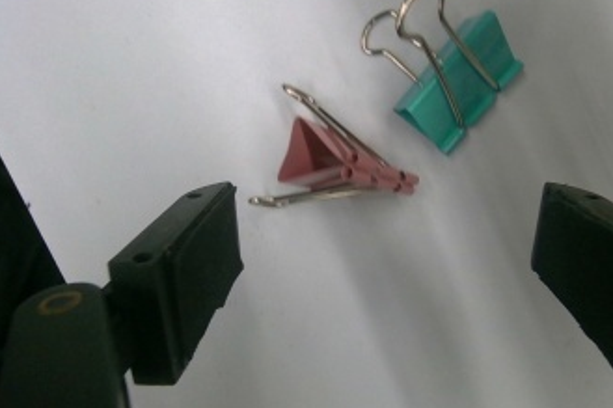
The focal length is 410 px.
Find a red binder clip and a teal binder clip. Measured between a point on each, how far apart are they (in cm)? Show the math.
Red binder clip: pixel (332, 164), depth ≈ 11.0 cm
Teal binder clip: pixel (442, 107), depth ≈ 13.6 cm
Difference in the image plane ≈ 4.2 cm
Depth difference = 13.6 − 11.0 = 2.6 cm
Total distance = √(difference in the image plane² + depth difference²) = √(4.2² + 2.6²) = 4.9 cm
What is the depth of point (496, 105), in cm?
15.0
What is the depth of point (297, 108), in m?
0.15
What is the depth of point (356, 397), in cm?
15.9
